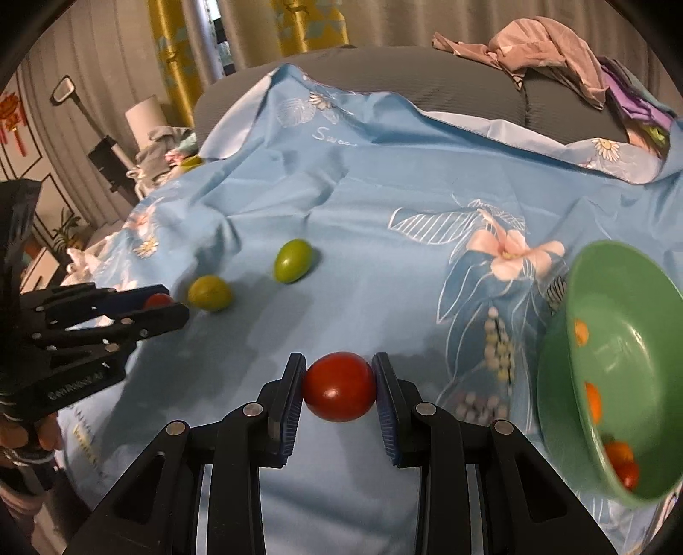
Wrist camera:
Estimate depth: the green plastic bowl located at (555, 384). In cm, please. 10.6
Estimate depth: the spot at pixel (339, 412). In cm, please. 9.6
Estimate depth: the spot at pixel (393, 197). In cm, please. 29.7
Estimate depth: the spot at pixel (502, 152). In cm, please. 36.4
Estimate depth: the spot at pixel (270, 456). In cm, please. 6.4
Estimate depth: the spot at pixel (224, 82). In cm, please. 45.5
